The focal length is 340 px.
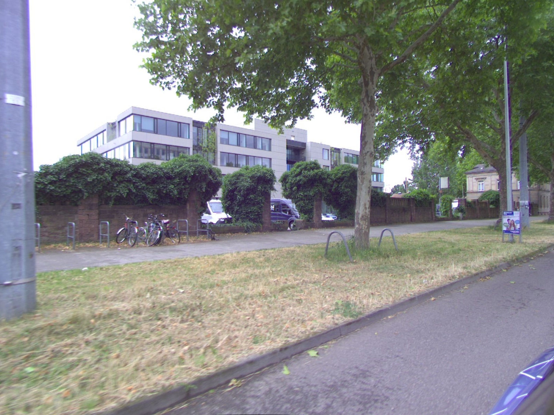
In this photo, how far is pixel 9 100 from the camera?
13.7 feet

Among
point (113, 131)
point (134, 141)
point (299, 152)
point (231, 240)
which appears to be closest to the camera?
point (231, 240)

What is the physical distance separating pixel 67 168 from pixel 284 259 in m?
8.99

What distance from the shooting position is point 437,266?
812cm

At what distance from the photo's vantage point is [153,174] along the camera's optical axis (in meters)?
14.5

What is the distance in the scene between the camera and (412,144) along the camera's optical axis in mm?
28989

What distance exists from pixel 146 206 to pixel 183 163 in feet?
8.45

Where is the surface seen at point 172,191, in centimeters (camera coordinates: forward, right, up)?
(1506, -465, 69)

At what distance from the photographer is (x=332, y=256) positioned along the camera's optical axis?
368 inches

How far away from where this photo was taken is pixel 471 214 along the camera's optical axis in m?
43.8

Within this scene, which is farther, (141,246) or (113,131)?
(113,131)

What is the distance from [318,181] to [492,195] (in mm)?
41128

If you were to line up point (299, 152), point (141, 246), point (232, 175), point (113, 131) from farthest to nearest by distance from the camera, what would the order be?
point (299, 152), point (113, 131), point (232, 175), point (141, 246)

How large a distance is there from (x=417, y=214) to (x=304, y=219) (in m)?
16.1

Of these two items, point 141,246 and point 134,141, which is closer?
point 141,246

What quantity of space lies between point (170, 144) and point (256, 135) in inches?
717

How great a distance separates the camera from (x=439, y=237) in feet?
52.0

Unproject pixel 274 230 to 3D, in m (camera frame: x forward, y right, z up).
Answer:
(19.86, -0.18, -1.28)

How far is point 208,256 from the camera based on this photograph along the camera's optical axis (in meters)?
9.33

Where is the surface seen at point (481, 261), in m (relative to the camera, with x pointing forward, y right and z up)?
(8.51, 4.82, -1.24)

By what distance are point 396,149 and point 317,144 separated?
50.5 meters

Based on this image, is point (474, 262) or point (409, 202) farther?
point (409, 202)

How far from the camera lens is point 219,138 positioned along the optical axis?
58678 mm
